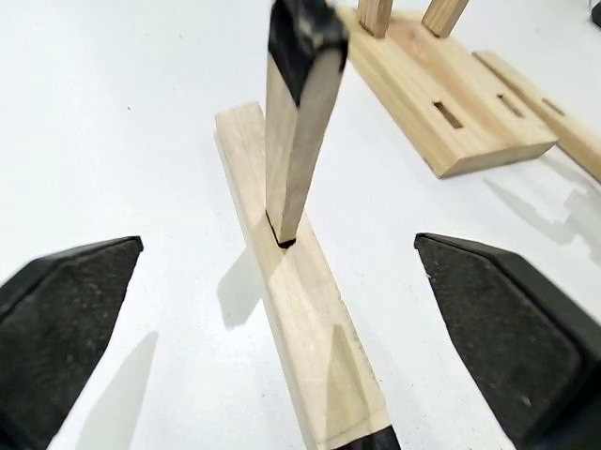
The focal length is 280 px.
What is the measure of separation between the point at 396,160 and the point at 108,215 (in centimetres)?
20.7

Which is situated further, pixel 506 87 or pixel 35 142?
pixel 506 87

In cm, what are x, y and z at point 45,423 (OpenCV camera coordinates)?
(-5.4, 4.1, 6.0)

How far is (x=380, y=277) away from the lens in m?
0.18

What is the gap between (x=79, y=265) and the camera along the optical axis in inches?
2.82

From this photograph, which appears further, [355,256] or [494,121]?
[494,121]

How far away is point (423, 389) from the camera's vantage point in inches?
5.85

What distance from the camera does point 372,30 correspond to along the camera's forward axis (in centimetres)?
28.7

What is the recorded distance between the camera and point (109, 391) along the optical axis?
0.415ft

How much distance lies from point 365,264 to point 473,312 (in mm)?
107

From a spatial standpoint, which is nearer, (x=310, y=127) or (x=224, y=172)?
(x=310, y=127)

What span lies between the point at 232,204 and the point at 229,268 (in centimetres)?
4.5

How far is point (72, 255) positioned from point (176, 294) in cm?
8.5

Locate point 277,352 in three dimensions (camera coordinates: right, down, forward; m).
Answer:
(-0.010, 0.059, 0.145)

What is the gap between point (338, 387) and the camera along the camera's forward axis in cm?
11.9

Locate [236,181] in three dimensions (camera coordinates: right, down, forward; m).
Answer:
(-0.037, -0.033, 0.172)

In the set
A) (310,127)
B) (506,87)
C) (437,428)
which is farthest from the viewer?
(506,87)

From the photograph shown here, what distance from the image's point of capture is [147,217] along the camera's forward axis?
0.17 metres

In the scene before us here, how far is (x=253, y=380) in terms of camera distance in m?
0.14

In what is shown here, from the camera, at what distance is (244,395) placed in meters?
0.13

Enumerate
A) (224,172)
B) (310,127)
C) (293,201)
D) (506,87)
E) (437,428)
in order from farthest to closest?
1. (506,87)
2. (224,172)
3. (437,428)
4. (293,201)
5. (310,127)

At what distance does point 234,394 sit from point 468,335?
0.350 feet

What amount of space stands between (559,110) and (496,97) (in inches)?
3.56
